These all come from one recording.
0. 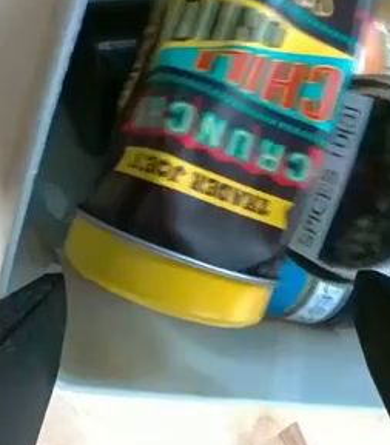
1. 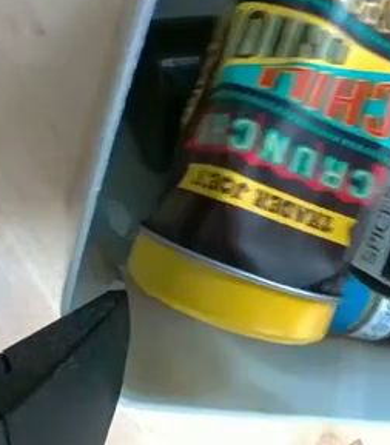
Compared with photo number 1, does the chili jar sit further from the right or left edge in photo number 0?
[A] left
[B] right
[B]
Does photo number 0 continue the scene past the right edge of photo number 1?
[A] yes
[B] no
[A]
